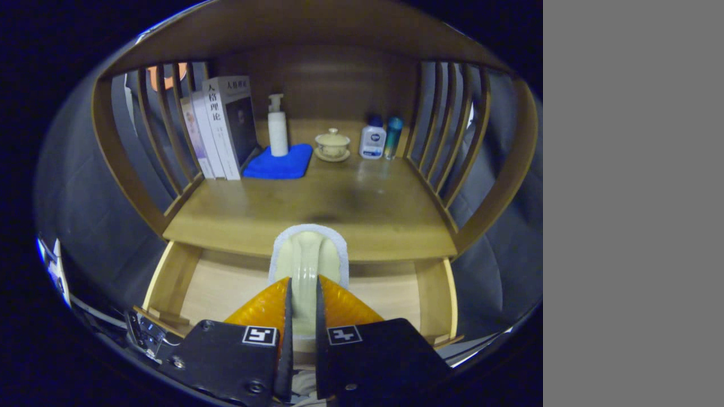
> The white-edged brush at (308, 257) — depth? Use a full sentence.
Along the camera's viewing axis, the white-edged brush at (308, 257) is 13.8 cm out.
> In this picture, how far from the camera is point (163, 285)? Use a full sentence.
Point (163, 285) has a depth from the camera of 26.0 cm.
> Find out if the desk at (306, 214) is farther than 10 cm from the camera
yep
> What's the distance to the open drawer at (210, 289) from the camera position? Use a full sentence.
The open drawer at (210, 289) is at a depth of 32.9 cm.
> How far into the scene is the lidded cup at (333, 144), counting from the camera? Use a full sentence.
The lidded cup at (333, 144) sits 36.9 cm from the camera.
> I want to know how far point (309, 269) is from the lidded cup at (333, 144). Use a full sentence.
The straight-line distance between point (309, 269) and the lidded cup at (333, 144) is 33.7 cm.
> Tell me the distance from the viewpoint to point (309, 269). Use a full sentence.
The range from the camera to point (309, 269) is 13.0 cm.
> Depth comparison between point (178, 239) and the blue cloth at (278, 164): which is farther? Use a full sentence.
Of point (178, 239) and the blue cloth at (278, 164), the more remote from the camera is the blue cloth at (278, 164).
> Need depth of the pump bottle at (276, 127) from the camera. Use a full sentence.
Seen from the camera, the pump bottle at (276, 127) lies at a depth of 40.6 cm.
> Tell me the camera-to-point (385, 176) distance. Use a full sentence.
Relative to the camera, point (385, 176) sits at a depth of 34.5 cm.
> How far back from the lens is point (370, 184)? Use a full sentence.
The camera is separated from point (370, 184) by 33.1 cm.
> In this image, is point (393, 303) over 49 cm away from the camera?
nope
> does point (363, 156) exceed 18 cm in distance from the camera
yep
